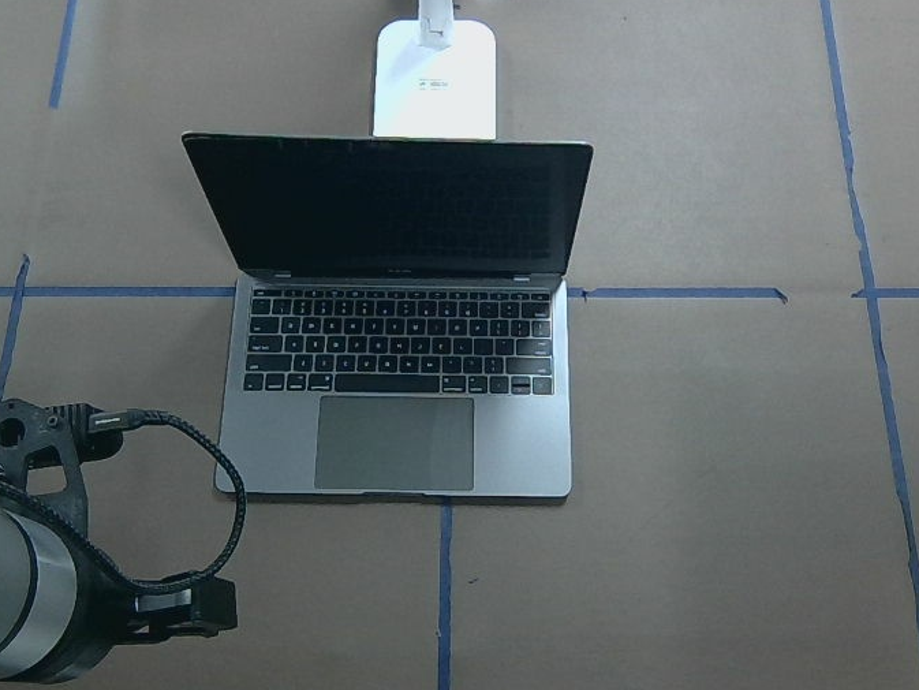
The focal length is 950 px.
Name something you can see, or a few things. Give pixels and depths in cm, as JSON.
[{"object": "silver grey laptop", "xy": [400, 320], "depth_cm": 87.7}]
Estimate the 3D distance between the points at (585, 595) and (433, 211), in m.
0.389
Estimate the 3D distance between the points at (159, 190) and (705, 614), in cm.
64.5
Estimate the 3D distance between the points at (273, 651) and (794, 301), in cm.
56.4
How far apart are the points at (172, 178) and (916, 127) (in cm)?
75.0
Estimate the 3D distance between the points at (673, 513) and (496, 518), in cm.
15.3
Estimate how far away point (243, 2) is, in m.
1.019
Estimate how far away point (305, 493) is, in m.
0.824
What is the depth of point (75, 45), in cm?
98.8
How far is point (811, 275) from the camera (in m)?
0.906
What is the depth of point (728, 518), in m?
0.824
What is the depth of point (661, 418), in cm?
85.5
